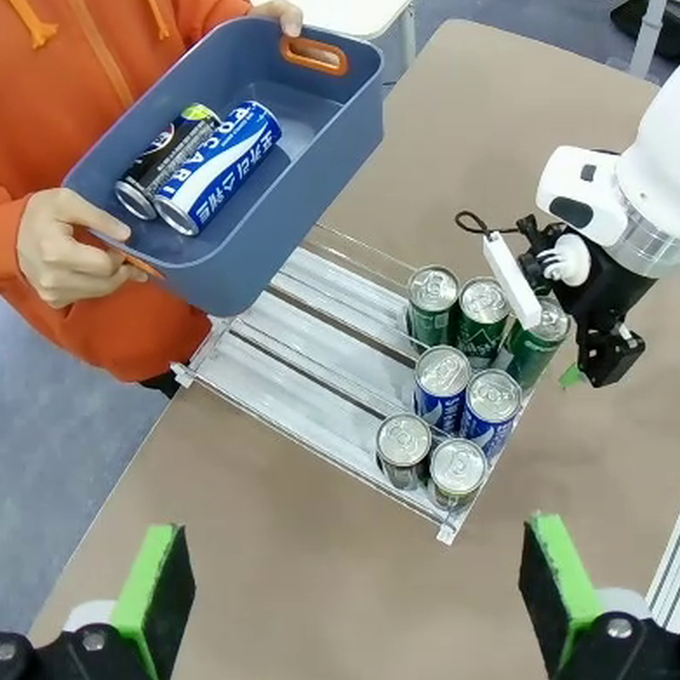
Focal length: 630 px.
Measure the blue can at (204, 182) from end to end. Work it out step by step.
Physical size ≈ 14.1 cm
Opposite edges: (166, 222), (272, 113)
Size in pixels = √((272 − 166)² + (222 − 113)²) = 152 px
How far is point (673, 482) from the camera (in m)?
0.642
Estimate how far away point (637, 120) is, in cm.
86.6
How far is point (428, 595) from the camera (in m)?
0.622
